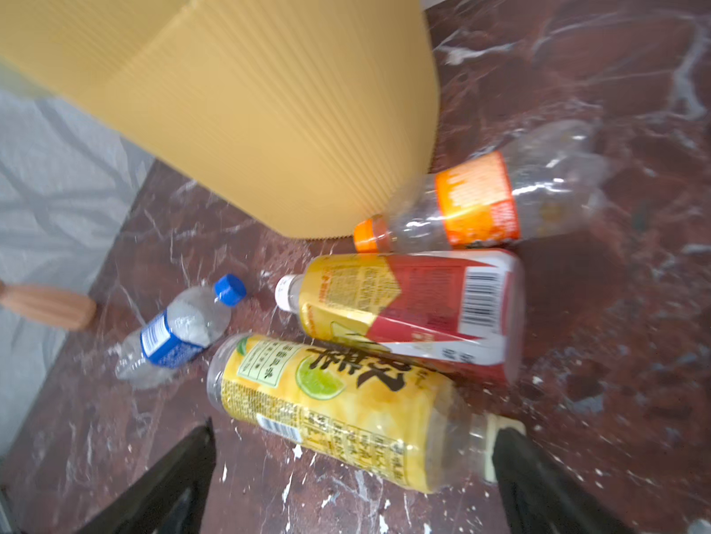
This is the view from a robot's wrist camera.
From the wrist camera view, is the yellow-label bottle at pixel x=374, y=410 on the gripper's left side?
Nope.
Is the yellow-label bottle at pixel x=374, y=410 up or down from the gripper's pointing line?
Down.
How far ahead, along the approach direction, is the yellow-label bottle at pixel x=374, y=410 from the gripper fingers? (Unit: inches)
2.1 in.
